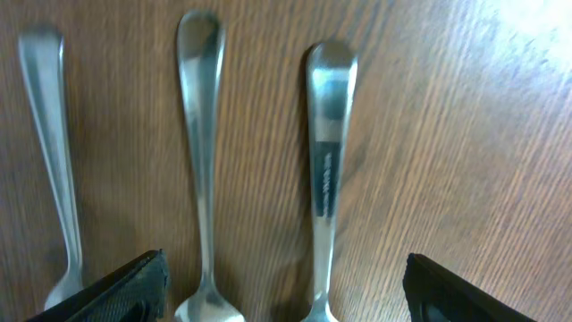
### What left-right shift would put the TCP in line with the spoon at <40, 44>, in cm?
11 cm left, more or less.

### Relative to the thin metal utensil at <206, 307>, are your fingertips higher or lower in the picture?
In the picture, the fingertips appear higher than the thin metal utensil at <206, 307>.

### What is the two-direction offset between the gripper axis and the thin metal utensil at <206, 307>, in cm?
Move the gripper 4 cm left and 7 cm down.

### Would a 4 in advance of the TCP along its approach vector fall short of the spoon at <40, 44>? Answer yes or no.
no

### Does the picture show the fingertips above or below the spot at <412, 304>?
In the picture, the fingertips are above the spot at <412, 304>.

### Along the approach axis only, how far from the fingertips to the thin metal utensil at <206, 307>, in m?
Approximately 0.04 m.

